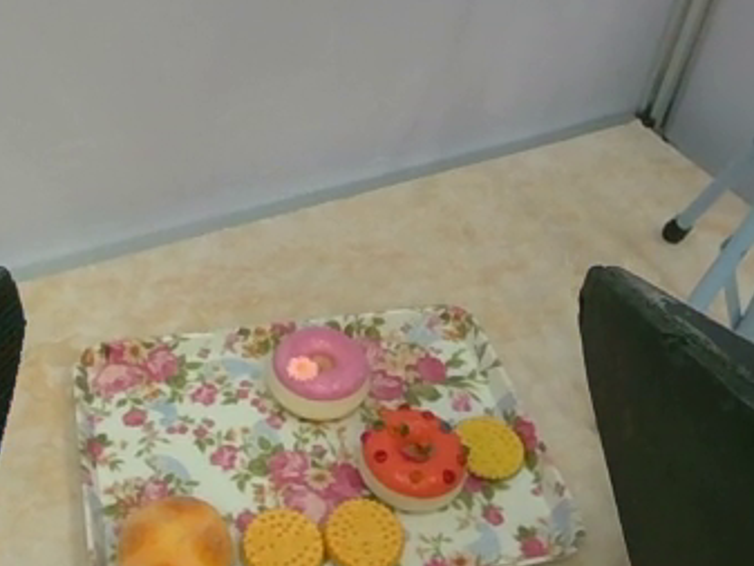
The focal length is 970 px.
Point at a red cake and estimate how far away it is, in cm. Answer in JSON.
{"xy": [412, 453], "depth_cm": 60.4}
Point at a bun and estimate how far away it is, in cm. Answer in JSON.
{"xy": [173, 549], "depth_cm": 52.4}
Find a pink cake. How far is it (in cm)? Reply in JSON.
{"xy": [318, 368], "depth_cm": 65.2}
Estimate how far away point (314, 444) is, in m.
0.633
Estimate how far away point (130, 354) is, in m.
0.678
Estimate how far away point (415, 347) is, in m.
0.711
